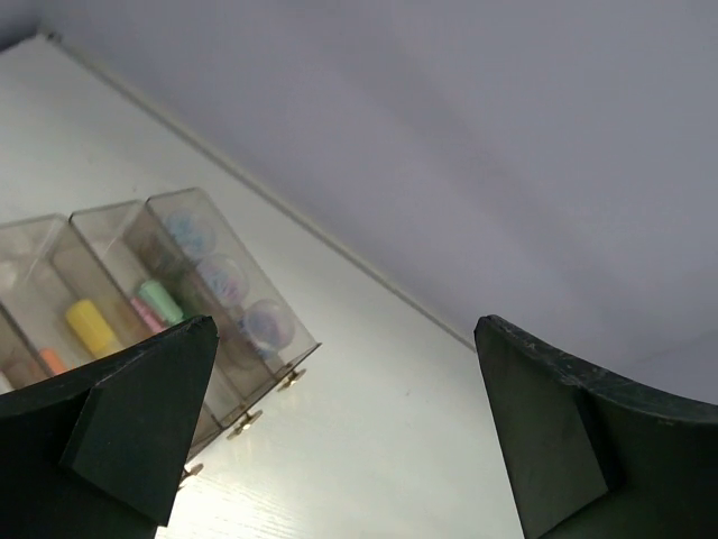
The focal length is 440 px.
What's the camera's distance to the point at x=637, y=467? roughly 2.5 in
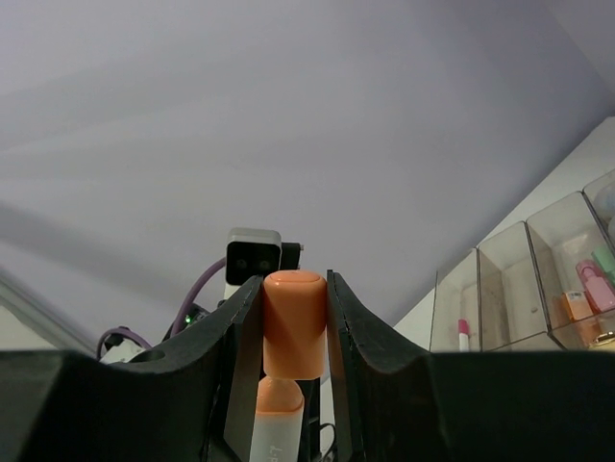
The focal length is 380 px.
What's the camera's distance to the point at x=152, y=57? roughly 25.0 in
